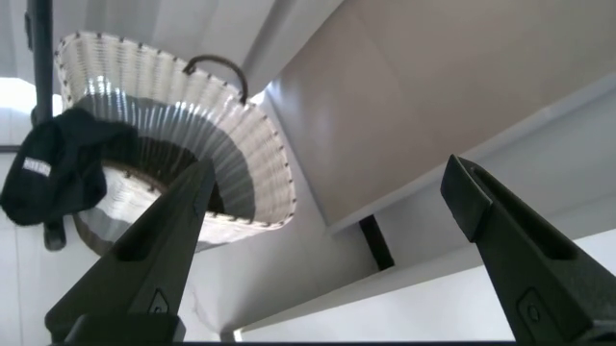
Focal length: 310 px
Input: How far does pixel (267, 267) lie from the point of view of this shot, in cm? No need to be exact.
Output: about 111 cm
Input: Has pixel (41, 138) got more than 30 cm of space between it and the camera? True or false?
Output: true
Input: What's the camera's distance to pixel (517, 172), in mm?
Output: about 893 mm
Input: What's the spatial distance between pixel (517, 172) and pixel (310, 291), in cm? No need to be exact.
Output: about 80 cm
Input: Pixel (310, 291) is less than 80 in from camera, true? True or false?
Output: true
